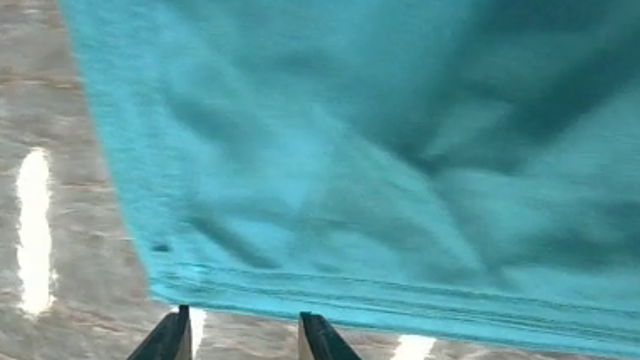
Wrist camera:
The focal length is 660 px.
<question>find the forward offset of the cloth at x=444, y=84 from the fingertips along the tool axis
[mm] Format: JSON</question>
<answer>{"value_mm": 39}</answer>
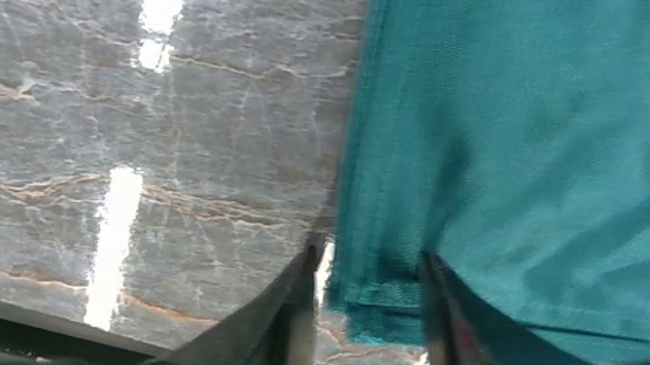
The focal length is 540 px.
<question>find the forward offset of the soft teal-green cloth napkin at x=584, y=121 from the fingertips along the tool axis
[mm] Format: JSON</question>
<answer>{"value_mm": 14}</answer>
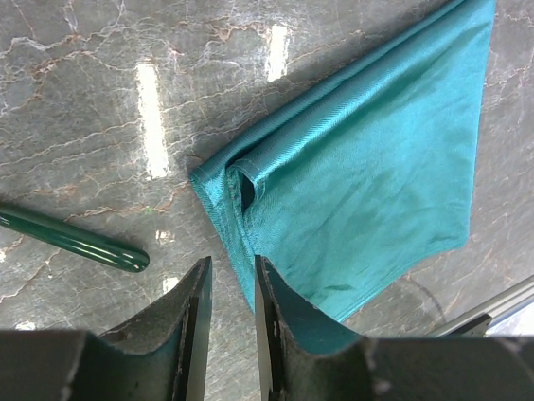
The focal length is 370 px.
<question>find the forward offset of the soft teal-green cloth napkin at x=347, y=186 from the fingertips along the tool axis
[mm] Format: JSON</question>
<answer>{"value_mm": 116}</answer>
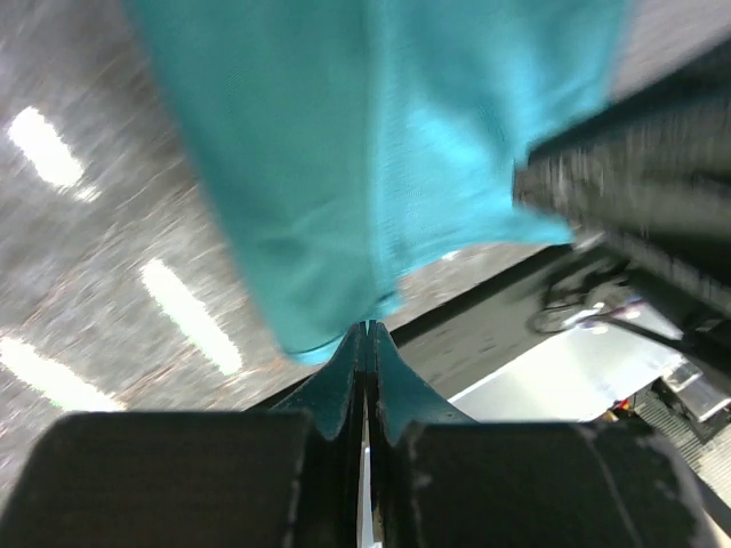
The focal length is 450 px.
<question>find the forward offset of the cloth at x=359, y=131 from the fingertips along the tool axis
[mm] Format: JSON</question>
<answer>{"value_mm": 64}</answer>
